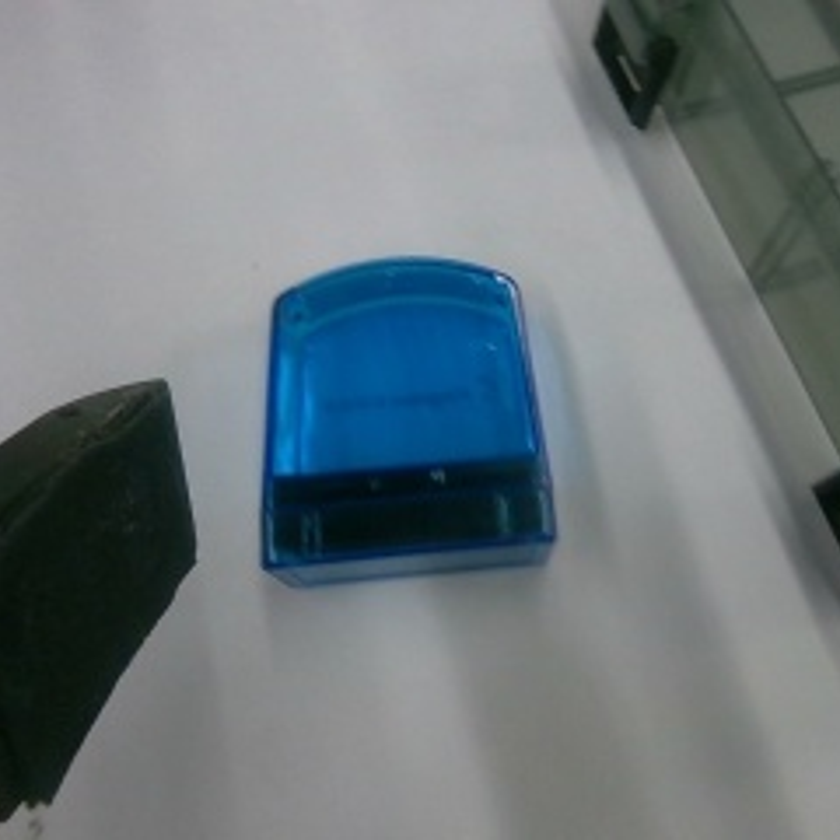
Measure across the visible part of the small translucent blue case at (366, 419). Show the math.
Real span ≈ 4.9 cm
Edges: (266, 428), (538, 405)
Span in pixels = √((538 - 266)² + (428 - 405)²) = 273 px
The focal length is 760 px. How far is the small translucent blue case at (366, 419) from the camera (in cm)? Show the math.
Distance = focal length × real span / span in pixels = 760 × 4.9 / 273 = 13.6 cm
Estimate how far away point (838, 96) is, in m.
0.187
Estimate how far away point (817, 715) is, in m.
0.140
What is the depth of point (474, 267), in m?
0.149
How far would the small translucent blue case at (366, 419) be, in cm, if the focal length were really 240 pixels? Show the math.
Distance = focal length × real span / span in pixels = 240 × 4.9 / 273 = 4.3 cm
